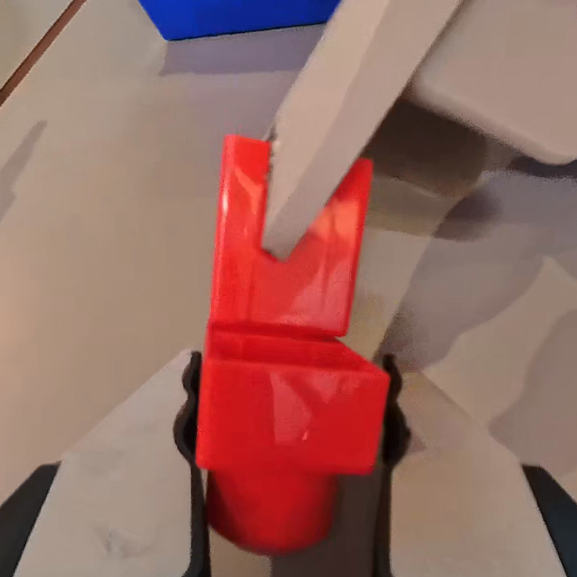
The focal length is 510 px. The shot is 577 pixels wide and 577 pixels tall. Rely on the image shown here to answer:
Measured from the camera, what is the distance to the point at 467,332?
0.181 meters

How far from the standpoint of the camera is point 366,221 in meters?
0.230

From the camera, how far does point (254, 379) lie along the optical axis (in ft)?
0.298

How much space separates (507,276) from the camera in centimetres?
18.9

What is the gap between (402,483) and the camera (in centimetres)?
8.2

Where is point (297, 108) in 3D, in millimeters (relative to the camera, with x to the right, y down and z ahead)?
(2, -31, 108)

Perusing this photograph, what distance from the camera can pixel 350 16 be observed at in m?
0.104

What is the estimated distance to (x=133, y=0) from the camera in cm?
46.2

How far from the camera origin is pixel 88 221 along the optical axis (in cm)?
30.8

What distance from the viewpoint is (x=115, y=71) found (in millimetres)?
403
